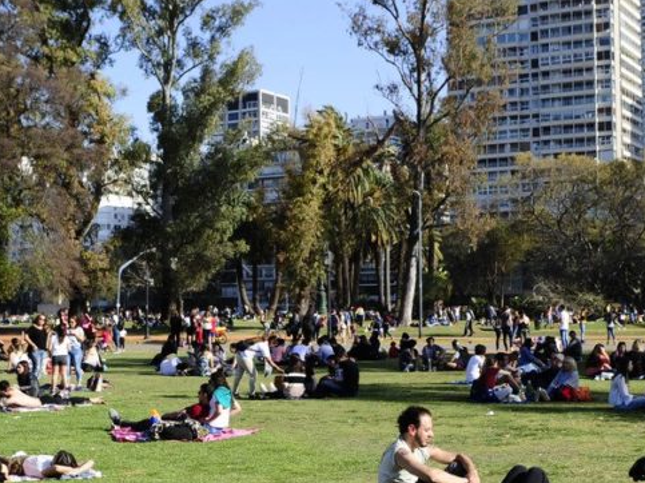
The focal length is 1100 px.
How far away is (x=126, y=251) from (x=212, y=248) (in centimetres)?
643

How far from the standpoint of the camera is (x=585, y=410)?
717 inches

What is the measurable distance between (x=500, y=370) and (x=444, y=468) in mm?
11254

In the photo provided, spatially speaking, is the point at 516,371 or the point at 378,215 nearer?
the point at 516,371

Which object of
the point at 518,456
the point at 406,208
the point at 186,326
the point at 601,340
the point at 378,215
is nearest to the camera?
the point at 518,456

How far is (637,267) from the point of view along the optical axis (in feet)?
261

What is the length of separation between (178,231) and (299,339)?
71.6ft

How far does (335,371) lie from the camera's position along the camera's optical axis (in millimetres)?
23815

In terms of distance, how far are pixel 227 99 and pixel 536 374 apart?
124ft

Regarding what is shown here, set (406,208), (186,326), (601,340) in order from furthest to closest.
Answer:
(406,208), (601,340), (186,326)

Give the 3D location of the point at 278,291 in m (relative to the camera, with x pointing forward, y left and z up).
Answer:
(74.80, 3.01, -3.42)

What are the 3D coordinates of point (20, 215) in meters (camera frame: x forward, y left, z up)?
(50.03, 13.78, 1.19)

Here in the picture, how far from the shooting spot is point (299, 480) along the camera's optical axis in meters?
11.1

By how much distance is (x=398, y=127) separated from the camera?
55805 millimetres

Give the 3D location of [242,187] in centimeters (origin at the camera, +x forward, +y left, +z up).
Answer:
(5878, 429, 289)

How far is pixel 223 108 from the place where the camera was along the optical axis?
5735cm

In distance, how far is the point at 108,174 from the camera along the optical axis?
191ft

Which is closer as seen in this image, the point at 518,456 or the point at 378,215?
the point at 518,456

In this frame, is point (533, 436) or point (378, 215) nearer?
point (533, 436)

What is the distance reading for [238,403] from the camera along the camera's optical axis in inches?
743

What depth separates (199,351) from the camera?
2926 centimetres

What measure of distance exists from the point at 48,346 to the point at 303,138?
4628 centimetres

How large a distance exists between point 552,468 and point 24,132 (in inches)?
1638
